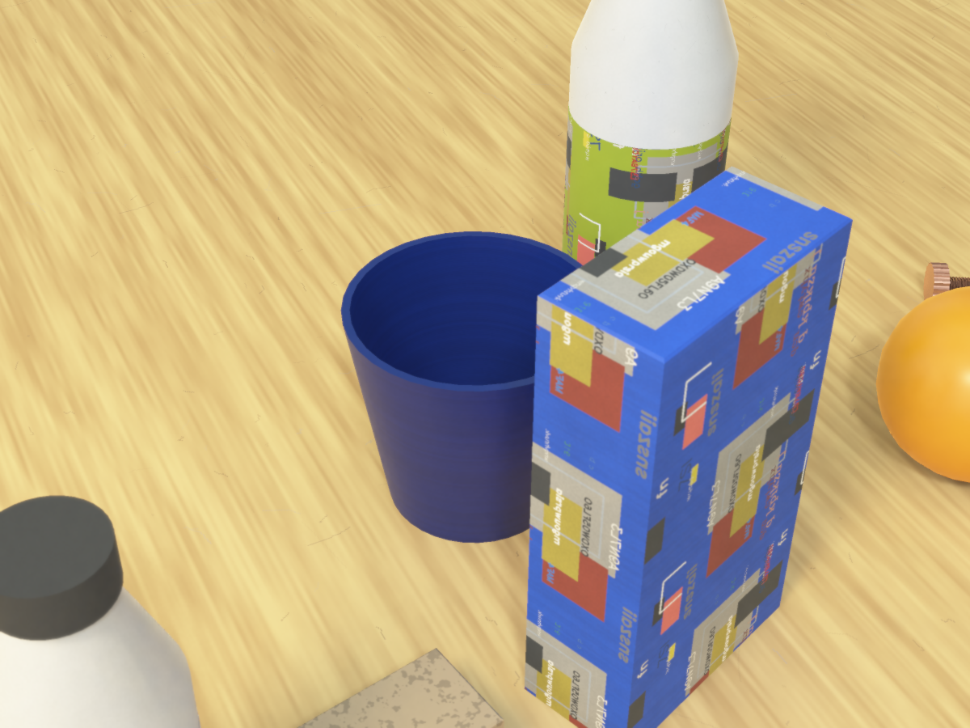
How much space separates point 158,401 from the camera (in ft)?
1.978

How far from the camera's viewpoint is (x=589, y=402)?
397 mm

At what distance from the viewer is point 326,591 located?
52.5 centimetres

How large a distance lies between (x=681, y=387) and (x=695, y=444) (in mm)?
28

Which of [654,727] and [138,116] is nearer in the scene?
[654,727]

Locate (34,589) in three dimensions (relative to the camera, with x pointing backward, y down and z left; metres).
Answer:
(-0.308, 0.046, 0.092)

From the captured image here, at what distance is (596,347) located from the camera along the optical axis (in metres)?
0.384

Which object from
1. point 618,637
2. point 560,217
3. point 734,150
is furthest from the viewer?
point 734,150

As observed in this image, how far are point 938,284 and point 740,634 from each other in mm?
216

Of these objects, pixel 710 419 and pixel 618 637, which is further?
pixel 618 637

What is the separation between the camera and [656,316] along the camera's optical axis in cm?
38.3

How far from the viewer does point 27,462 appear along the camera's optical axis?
1.887 feet

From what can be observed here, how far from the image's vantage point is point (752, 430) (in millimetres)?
431

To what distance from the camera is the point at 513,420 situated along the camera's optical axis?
0.495 meters

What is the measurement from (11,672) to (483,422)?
20.3 cm

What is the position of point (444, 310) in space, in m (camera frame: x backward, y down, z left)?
(-0.561, -0.020, 0.015)

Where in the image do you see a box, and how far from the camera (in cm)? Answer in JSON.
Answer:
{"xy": [673, 445], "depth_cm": 39.5}

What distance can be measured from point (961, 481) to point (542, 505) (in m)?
0.212
